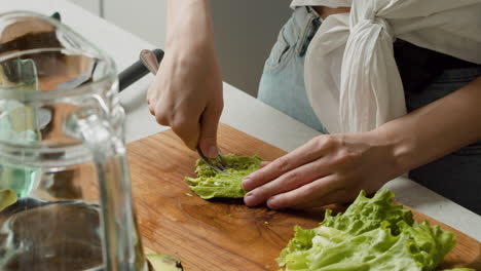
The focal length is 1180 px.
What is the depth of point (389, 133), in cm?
121.3
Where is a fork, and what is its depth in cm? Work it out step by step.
Pixel: (153, 70)
Endpoints: (142, 50), (222, 172)
Apparent span = √((222 - 142)² + (172 - 50)²) = 146 px
Real span ≈ 16.5 cm
Distance from the camera = focal length · real span / apparent span = 1180 · 16.5 / 146 = 133.4 cm
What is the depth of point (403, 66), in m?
1.30
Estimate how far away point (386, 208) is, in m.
1.09
